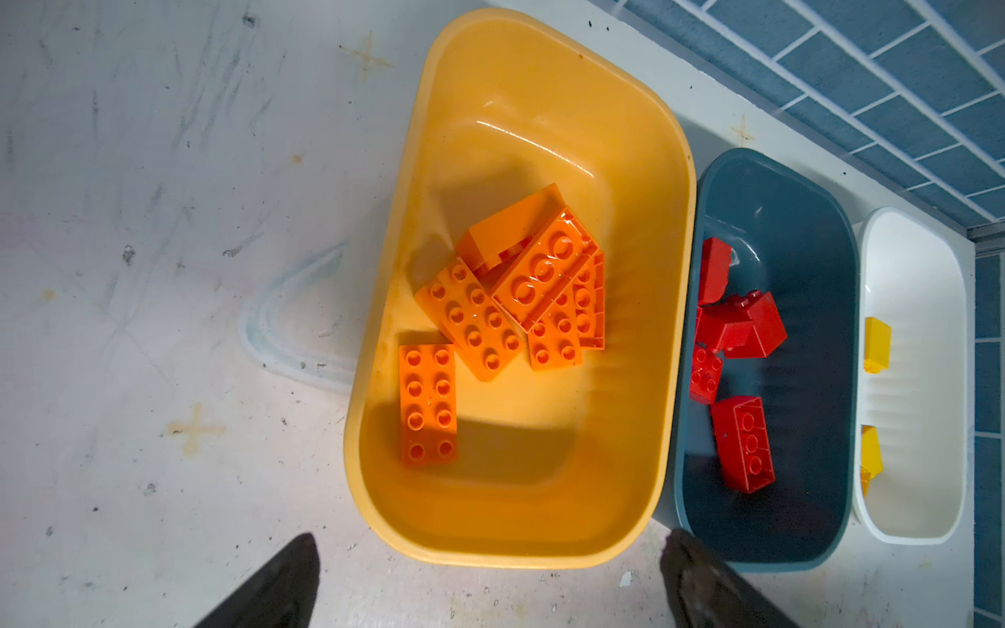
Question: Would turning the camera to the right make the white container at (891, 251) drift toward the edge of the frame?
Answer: no

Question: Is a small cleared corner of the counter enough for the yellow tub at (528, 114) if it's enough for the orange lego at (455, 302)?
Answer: no

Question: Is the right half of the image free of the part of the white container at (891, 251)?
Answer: no

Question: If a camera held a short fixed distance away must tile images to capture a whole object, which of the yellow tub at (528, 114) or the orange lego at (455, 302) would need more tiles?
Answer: the yellow tub

